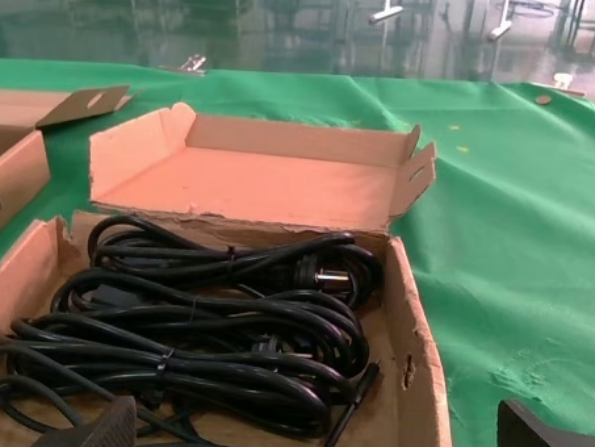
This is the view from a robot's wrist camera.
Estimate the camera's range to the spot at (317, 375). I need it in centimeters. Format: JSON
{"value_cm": 26}
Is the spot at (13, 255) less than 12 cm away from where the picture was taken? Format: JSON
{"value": false}
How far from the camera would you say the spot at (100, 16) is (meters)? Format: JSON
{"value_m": 3.42}
